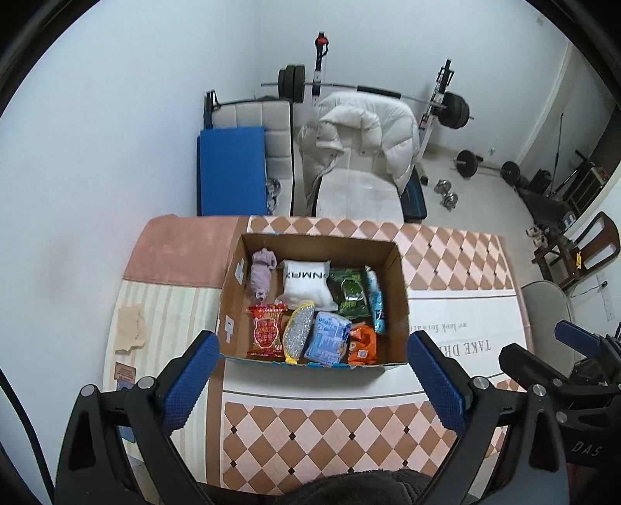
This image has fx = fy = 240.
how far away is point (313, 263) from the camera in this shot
52.0cm

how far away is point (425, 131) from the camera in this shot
174.0cm

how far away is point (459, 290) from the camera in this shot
55.0cm

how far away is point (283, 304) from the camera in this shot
48.3cm

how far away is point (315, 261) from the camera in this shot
54.7cm

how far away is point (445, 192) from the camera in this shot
176.5cm

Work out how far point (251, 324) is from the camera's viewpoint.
48.7cm

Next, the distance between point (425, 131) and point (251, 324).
209.6cm

